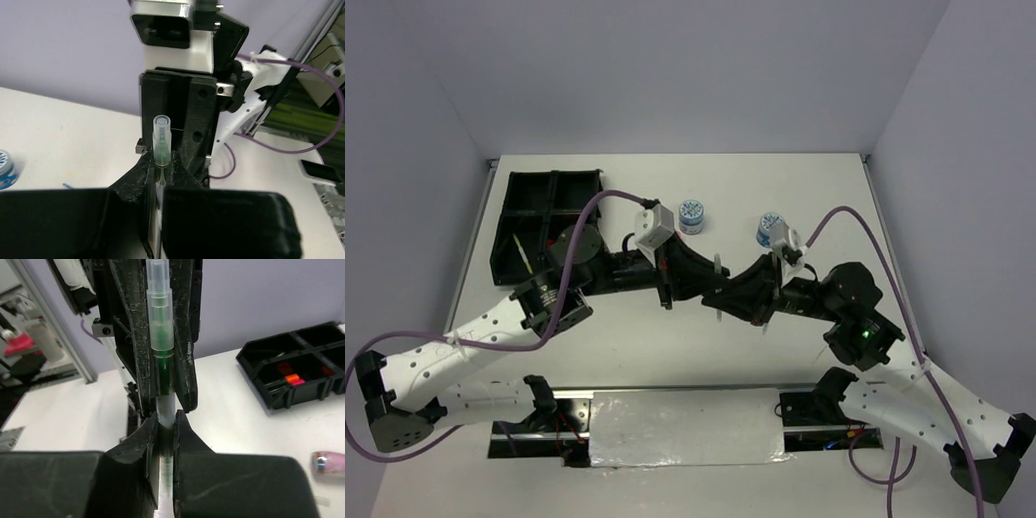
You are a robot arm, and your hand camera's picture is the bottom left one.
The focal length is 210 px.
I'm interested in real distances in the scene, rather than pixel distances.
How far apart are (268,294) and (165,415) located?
30.69 inches

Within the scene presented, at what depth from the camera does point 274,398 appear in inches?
20.43

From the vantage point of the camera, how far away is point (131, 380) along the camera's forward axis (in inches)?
20.13

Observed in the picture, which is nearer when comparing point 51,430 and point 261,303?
point 51,430

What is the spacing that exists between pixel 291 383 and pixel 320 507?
12.55 inches

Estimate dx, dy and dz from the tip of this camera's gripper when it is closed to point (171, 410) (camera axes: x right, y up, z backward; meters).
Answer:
(0.003, 0.007, 0.043)

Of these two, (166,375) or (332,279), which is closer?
(166,375)

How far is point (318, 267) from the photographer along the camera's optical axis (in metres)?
0.694

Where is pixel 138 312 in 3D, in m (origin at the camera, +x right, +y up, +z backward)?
(-0.018, 0.035, -0.098)

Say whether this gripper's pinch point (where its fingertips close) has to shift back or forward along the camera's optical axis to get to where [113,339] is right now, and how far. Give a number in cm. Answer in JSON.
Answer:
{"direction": "forward", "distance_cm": 33.3}

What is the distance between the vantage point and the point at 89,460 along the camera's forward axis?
33 mm

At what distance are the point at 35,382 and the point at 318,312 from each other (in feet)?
4.027

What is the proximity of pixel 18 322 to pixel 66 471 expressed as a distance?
4.976 feet

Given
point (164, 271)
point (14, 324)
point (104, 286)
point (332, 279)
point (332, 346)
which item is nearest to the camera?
point (164, 271)

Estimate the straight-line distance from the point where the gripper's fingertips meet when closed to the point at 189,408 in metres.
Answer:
0.049

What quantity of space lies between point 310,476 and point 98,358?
75.0 centimetres

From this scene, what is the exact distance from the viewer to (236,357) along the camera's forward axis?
0.703 m

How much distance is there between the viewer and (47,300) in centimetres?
65.5

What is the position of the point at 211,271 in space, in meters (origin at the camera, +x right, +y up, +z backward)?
(0.108, 0.364, -0.660)

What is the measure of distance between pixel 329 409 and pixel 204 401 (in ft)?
1.037

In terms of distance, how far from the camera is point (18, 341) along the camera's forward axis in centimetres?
120.4

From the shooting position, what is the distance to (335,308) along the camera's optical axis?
2.607 feet

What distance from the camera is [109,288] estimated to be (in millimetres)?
133

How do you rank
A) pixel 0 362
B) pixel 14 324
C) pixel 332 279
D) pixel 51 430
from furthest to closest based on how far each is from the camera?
pixel 0 362
pixel 14 324
pixel 332 279
pixel 51 430

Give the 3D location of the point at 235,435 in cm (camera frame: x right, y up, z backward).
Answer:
(14.4, -12.0, -52.3)

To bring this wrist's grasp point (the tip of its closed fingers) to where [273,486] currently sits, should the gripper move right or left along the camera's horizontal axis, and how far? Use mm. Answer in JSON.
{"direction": "right", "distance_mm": 20}

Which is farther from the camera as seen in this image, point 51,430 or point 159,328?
point 51,430
